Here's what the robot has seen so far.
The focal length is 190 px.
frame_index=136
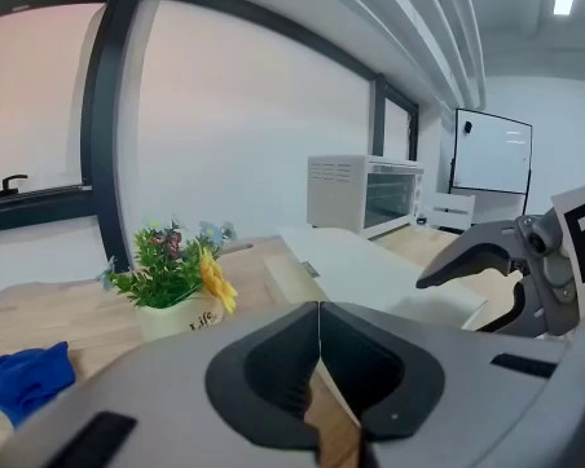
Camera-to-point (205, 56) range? 602 millimetres
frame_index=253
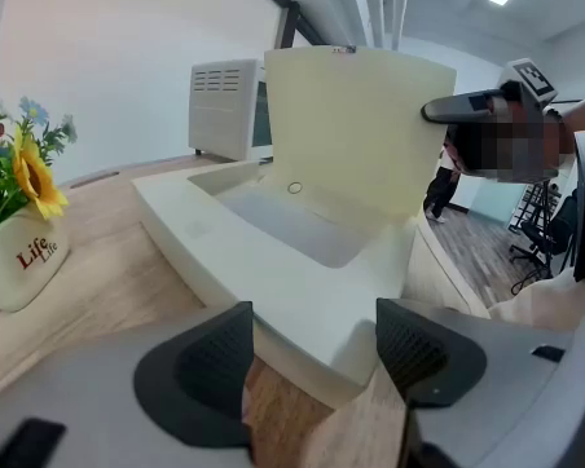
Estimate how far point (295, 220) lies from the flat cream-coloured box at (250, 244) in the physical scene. 102 millimetres
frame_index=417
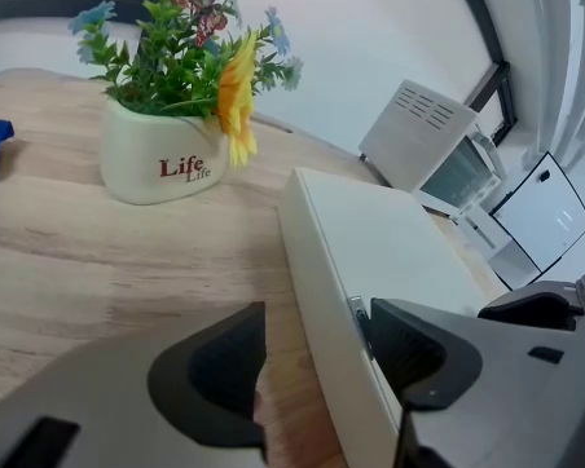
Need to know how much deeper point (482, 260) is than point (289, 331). 328 millimetres
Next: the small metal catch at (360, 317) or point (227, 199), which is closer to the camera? The small metal catch at (360, 317)
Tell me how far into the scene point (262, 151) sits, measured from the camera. 312 millimetres
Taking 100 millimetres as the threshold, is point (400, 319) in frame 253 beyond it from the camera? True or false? False
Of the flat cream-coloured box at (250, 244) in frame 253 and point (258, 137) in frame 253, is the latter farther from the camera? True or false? True
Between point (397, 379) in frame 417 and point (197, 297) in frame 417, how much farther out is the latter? 65 millimetres
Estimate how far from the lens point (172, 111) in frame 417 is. 117 millimetres
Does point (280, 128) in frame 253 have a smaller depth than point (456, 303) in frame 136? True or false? False
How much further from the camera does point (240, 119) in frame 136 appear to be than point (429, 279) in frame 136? 632 millimetres
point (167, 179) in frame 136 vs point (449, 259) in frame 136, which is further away Point (167, 179) in frame 136
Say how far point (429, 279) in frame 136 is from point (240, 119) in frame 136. 935 millimetres
